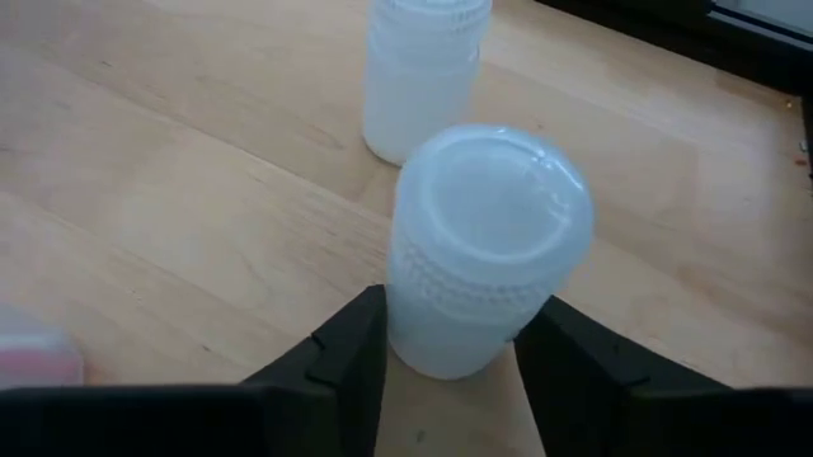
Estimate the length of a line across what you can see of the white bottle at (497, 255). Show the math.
True size ≈ 3.3 cm
Edge pixels: (390, 242), (574, 265)
Size in the image = √((574 - 390)² + (265 - 242)²) = 185 px
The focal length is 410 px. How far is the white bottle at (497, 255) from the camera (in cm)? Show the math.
Distance = focal length · true size / size in the image = 410 · 3.3 / 185 = 7.3 cm
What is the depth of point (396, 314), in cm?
9.4
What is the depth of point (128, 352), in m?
0.106
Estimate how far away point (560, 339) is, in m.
0.076
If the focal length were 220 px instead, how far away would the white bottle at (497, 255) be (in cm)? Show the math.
Distance = focal length · true size / size in the image = 220 · 3.3 / 185 = 3.9 cm
